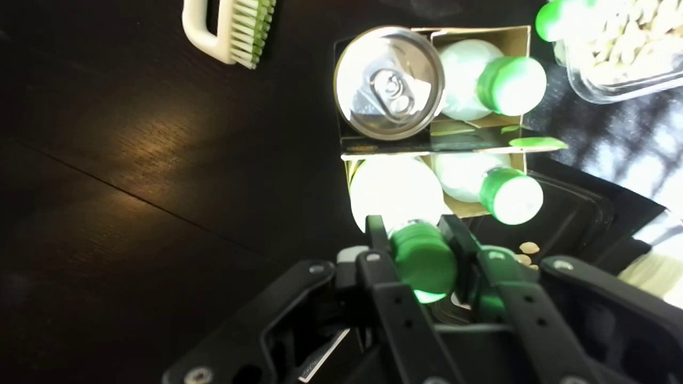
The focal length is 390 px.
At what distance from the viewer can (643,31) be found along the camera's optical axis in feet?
0.943

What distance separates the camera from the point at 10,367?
44.4 centimetres

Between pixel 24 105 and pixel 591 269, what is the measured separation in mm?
439

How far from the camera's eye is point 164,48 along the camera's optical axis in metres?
0.332

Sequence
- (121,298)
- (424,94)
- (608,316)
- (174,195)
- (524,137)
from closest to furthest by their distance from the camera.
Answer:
(608,316)
(424,94)
(524,137)
(174,195)
(121,298)

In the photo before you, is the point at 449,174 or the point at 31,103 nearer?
the point at 449,174

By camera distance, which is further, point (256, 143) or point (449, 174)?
point (256, 143)

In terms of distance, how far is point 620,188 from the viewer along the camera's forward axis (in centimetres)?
36.6

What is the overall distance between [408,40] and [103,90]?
288 millimetres

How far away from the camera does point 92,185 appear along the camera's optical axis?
37.2 cm

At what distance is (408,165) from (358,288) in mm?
102

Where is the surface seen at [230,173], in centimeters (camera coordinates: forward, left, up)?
(36.7, 10.7, 2.0)

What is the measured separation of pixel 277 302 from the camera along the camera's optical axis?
10.3cm

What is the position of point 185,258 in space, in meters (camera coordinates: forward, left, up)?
(0.397, 0.161, -0.065)

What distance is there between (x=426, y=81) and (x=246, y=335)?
0.150 meters

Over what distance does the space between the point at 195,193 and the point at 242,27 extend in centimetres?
16.4

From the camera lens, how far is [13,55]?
13.19 inches

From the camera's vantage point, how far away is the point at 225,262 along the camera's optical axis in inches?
15.64

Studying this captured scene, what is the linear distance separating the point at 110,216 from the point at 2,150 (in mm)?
109

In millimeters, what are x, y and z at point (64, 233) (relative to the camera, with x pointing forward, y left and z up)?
(389, 279, -39)

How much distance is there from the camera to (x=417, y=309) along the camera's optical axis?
0.094 metres

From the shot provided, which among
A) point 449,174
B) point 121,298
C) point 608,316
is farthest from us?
point 121,298

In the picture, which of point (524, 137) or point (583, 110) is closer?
point (524, 137)
